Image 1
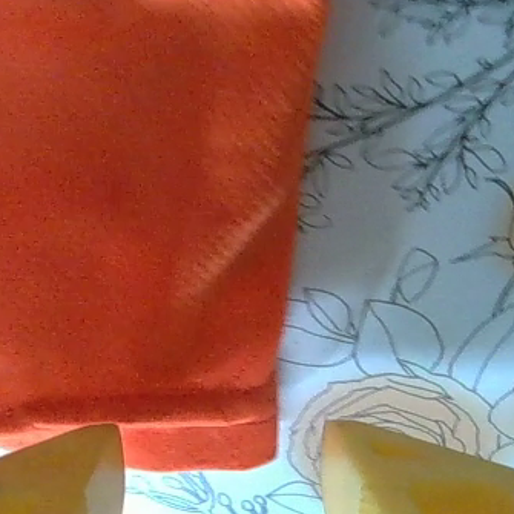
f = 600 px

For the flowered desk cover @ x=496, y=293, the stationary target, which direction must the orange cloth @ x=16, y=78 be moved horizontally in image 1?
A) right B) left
A
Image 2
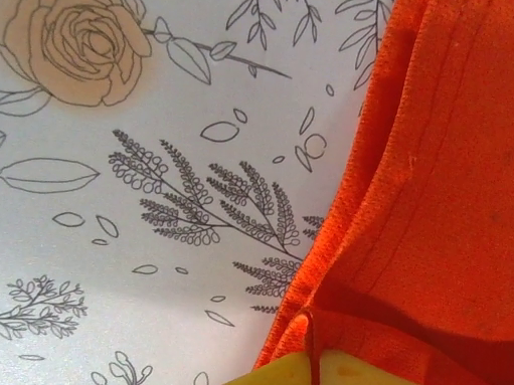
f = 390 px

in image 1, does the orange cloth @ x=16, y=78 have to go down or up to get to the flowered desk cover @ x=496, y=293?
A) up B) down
B
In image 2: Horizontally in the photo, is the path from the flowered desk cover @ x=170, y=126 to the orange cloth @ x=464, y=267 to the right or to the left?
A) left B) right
B
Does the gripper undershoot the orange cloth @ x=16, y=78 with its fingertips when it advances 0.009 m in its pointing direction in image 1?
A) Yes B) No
A
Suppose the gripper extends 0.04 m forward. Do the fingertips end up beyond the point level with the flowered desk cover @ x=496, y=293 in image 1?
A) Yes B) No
A
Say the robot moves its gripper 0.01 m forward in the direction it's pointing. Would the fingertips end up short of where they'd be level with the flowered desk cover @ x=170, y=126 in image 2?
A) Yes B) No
A
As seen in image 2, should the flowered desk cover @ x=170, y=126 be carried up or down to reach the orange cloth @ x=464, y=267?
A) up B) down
B
